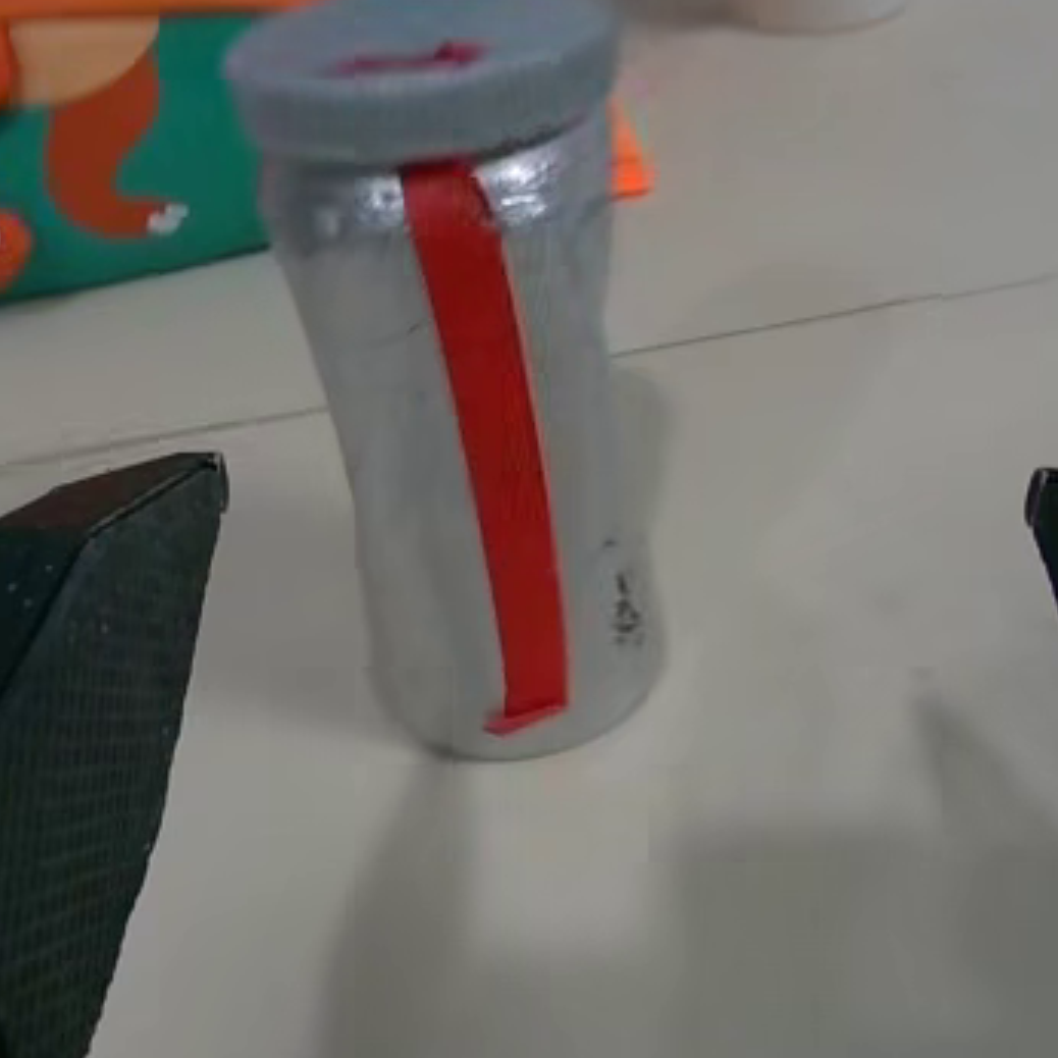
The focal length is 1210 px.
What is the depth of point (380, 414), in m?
0.155
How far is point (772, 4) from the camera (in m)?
0.472
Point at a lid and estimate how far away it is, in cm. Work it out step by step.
Pixel: (417, 68)
Endpoints: (232, 90), (618, 44)
Span in pixels = √((618 - 232)² + (90 - 44)²) = 389 px
Physical span ≈ 4.6 cm
Distance from the camera = focal length × physical span / span in pixels = 1210 × 4.6 / 389 = 14.3 cm
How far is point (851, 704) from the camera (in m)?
0.185
